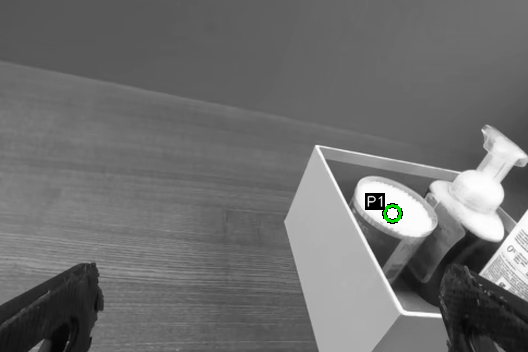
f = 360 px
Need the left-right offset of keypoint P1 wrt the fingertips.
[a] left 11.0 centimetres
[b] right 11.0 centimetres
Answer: b
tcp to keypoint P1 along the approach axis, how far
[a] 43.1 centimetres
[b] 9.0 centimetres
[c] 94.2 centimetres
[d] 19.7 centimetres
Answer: d
